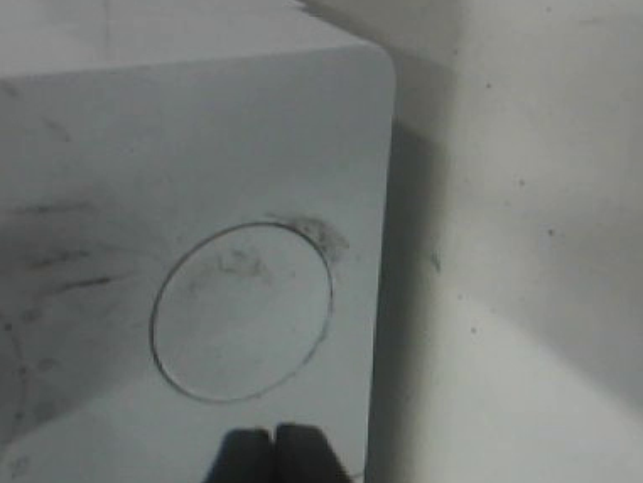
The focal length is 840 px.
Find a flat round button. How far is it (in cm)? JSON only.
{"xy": [243, 313], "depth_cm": 14.9}
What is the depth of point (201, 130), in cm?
13.3
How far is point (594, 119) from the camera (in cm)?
13.0
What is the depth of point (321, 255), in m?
0.152
